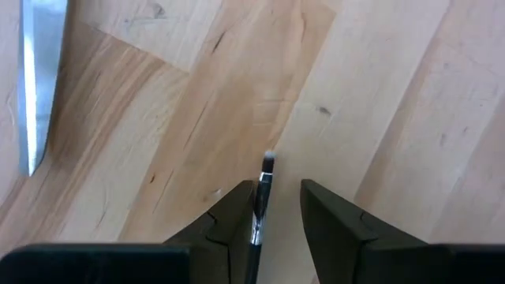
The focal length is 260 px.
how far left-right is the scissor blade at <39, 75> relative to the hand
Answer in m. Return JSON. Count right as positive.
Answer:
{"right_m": -0.079}
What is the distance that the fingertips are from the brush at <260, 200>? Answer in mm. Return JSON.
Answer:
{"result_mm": 13}
